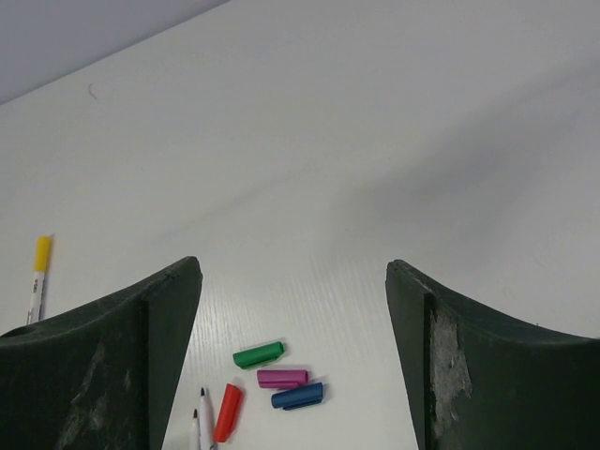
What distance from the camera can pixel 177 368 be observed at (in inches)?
4.90

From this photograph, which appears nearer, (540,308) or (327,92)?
(540,308)

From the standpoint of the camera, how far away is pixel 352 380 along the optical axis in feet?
0.928

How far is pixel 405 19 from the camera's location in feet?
1.317

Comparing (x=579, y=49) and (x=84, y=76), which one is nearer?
(x=579, y=49)

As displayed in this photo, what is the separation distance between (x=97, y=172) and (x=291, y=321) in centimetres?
31.1

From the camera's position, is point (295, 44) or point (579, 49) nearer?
point (579, 49)

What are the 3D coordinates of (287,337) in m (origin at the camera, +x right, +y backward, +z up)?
(-0.017, -0.308, -0.096)

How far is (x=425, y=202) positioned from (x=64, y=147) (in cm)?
45.6

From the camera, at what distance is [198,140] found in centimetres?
41.8

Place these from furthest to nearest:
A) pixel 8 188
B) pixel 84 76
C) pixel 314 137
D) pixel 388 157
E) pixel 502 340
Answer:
pixel 84 76, pixel 8 188, pixel 314 137, pixel 388 157, pixel 502 340

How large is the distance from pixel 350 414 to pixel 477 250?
0.529 ft

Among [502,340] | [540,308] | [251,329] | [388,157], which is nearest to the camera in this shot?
[502,340]

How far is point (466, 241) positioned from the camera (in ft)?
0.980

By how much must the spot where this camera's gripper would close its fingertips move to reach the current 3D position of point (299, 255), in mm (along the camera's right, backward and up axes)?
(-4, -183, -13)

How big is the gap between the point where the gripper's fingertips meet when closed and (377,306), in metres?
0.168

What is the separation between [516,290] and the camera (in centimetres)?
27.6

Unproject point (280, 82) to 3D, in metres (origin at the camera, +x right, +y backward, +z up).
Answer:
(-0.030, -0.416, 0.159)

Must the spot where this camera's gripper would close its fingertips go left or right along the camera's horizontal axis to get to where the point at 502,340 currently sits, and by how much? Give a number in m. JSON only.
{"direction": "right", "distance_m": 0.038}

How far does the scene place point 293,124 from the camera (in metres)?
0.389

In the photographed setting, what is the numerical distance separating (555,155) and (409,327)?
276 mm

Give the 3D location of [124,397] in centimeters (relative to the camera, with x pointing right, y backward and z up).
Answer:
(-4.4, -8.8, -4.3)

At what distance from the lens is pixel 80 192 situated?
439 mm

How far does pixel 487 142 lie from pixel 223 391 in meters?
0.313

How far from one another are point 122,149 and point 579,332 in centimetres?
48.7

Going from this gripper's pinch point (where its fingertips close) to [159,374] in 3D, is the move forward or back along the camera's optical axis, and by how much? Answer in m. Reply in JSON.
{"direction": "back", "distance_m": 0.040}

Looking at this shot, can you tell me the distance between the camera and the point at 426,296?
99 millimetres
